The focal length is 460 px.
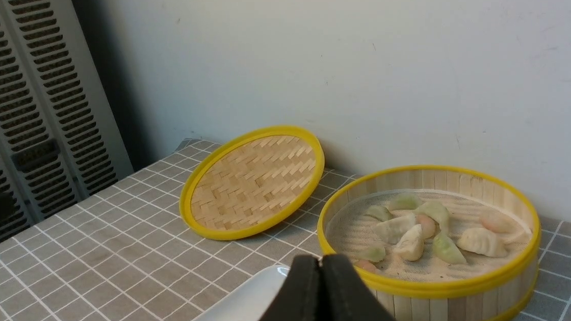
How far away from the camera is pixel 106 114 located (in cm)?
118.0

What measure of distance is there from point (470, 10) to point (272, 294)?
389 mm

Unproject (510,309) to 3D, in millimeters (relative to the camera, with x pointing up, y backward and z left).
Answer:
(-147, -451, -221)

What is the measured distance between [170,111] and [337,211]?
614 mm

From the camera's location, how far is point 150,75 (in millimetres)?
1033

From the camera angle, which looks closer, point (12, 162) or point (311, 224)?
point (311, 224)

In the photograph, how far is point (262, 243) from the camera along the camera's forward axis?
590 mm

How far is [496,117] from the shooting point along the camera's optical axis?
1.886 ft

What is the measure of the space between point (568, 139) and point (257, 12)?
0.475 metres

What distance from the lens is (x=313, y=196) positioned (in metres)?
0.692

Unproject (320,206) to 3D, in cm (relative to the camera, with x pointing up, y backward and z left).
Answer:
(-6.6, -66.1, -5.1)

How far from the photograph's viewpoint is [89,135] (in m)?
1.153

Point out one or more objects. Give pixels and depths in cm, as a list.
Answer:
- slatted grey panel (25, 95): 101.4 cm
- plate (233, 312): 46.8 cm

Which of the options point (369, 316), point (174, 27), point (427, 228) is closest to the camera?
point (369, 316)

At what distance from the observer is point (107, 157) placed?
120.4 centimetres

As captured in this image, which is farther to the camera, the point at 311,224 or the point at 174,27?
the point at 174,27

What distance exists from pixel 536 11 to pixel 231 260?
441 millimetres

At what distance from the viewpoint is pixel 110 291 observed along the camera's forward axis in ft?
1.871
